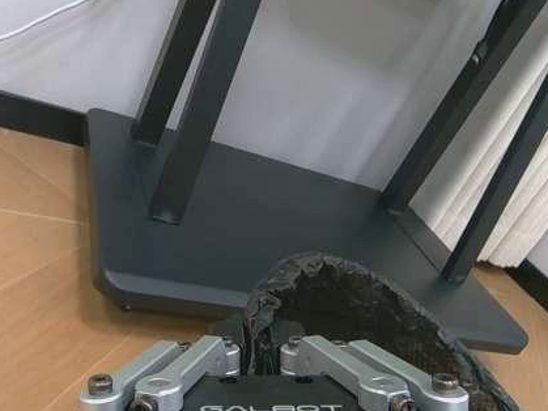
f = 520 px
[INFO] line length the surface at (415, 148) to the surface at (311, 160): 20.6 centimetres.
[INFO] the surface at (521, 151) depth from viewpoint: 82.4 centimetres.
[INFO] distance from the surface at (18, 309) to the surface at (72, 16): 46.3 centimetres.
